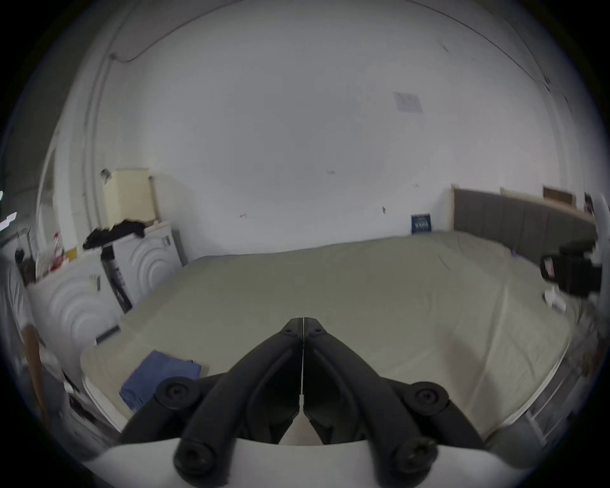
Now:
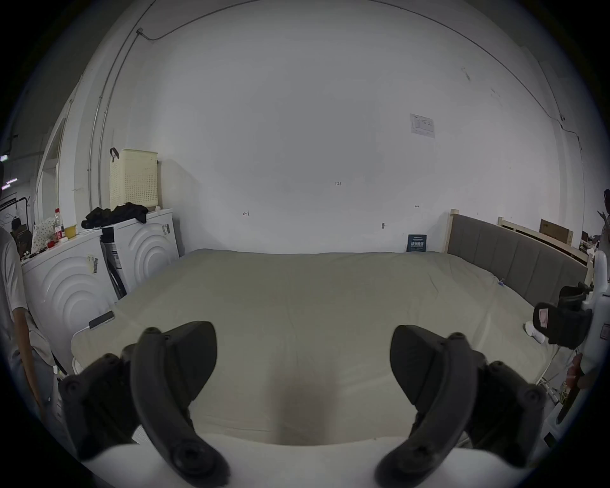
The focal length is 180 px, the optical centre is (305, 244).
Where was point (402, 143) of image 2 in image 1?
[391, 124]
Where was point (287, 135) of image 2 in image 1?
[274, 132]
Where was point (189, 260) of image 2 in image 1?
[191, 268]
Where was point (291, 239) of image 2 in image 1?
[292, 235]
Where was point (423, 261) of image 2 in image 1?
[431, 241]
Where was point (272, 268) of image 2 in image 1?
[274, 267]
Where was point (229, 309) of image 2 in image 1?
[231, 312]
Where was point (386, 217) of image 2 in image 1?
[386, 200]
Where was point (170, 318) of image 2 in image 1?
[176, 328]
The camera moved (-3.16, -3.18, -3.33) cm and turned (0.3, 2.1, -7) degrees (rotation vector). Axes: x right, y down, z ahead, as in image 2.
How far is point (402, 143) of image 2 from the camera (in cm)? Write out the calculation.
Same point in image 1: (391, 124)
Lens distortion: too large to triangulate
Estimated depth ≈ 104.4 cm
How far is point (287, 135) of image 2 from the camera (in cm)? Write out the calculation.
Same point in image 1: (274, 132)
Lens distortion: too large to triangulate
Estimated depth ≈ 107.2 cm
